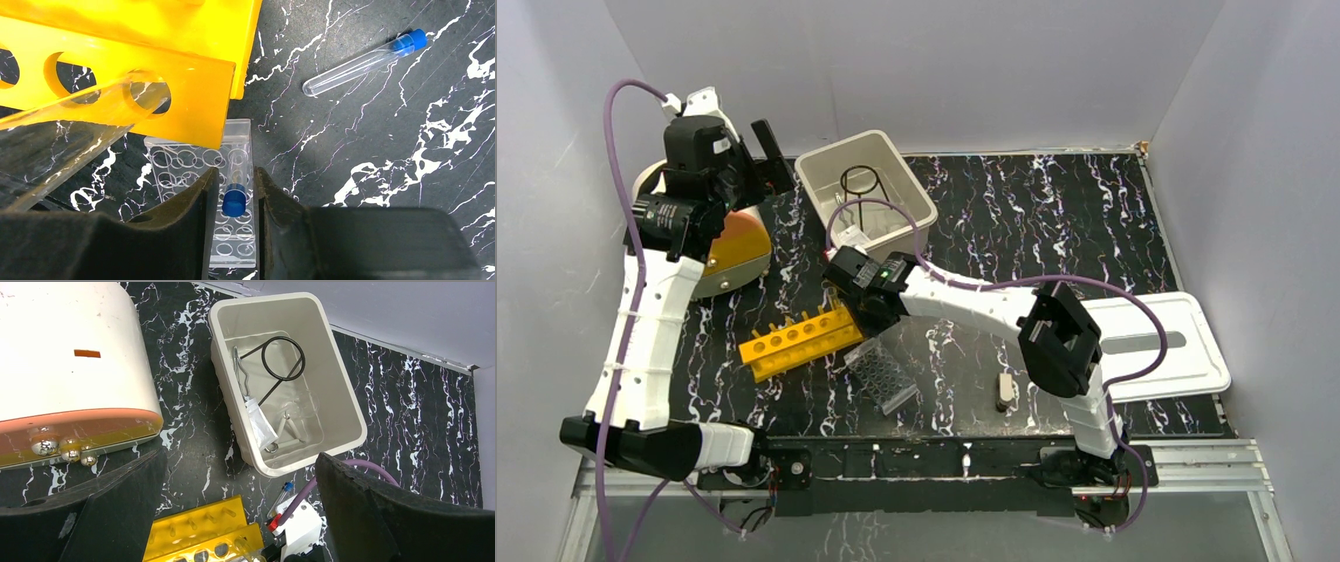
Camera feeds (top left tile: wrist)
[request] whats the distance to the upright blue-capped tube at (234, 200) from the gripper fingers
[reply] 2.0 centimeters.
